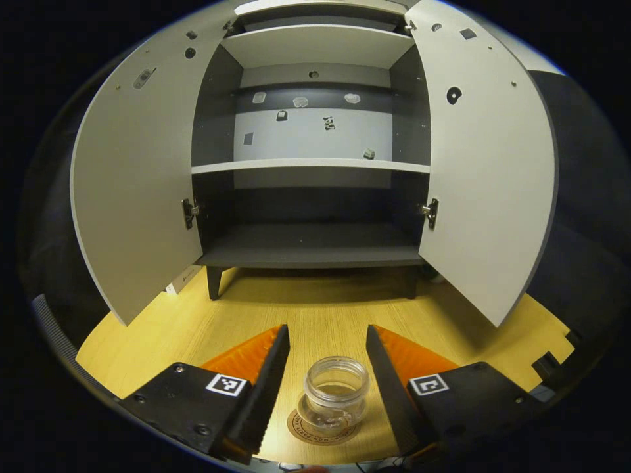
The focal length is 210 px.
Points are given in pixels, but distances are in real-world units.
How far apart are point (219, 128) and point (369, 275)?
59.8 cm

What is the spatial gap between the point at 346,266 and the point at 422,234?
6.48 inches

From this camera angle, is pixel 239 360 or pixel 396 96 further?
pixel 396 96

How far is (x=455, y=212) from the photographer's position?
266mm

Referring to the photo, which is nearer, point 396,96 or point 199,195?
point 199,195

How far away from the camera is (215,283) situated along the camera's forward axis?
0.441 metres

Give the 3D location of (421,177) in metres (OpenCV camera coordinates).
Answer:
(0.212, -0.137, 0.370)

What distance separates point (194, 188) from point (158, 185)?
10.8 centimetres

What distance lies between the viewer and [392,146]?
0.549m

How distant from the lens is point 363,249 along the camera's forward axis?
42.5 centimetres

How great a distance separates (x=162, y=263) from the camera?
25.9cm

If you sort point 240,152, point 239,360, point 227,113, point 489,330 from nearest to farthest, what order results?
point 239,360
point 489,330
point 227,113
point 240,152

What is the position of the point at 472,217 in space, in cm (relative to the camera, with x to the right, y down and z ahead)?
(21.3, -3.1, 22.7)

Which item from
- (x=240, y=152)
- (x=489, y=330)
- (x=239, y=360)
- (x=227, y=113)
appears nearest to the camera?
(x=239, y=360)

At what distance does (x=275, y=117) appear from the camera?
0.520 meters

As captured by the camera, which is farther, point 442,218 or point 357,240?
point 357,240

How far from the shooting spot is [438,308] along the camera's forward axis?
39.7cm

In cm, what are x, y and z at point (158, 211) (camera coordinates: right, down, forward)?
(-23.5, -4.3, 24.8)

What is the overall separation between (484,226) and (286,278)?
0.469 m

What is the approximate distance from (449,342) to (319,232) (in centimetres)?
40.8

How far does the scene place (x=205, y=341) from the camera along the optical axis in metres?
0.321

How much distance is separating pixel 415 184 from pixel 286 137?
15.27 inches

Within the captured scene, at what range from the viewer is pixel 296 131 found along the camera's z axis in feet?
1.769
